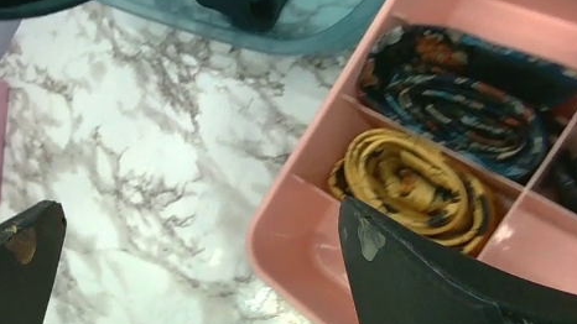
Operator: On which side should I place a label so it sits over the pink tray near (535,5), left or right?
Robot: right
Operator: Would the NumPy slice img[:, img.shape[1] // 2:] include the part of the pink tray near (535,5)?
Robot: yes
